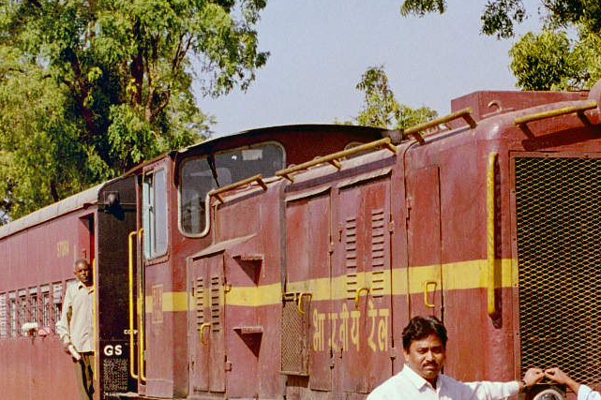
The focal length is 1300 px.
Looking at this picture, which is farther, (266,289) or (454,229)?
(266,289)

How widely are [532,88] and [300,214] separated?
725 centimetres

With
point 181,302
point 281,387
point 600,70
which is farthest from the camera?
point 600,70

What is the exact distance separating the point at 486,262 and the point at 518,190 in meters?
0.45

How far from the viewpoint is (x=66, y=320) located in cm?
1401

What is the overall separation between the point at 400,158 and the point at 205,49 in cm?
2309

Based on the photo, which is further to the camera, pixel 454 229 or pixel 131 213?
pixel 131 213

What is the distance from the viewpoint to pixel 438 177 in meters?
7.79

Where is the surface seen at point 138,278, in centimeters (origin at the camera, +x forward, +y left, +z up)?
(1296, 160, -78)

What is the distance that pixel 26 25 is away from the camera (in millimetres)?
32972

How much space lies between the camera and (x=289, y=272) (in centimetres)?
984

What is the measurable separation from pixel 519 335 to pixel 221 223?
4.61m

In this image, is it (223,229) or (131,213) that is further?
(131,213)

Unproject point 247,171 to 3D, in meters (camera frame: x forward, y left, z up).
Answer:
(11.41, 0.46, 0.24)

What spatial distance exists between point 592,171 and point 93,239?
24.3 feet

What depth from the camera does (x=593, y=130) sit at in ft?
24.6

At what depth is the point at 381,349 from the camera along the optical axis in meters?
8.30

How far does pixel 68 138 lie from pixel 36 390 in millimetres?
16617

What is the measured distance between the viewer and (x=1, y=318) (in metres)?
18.4

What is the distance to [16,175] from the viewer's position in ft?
108

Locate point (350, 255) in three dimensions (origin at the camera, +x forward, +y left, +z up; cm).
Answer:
(880, -34, -37)

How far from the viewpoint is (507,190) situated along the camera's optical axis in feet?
23.7

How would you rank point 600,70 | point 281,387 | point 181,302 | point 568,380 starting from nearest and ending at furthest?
point 568,380 → point 281,387 → point 181,302 → point 600,70
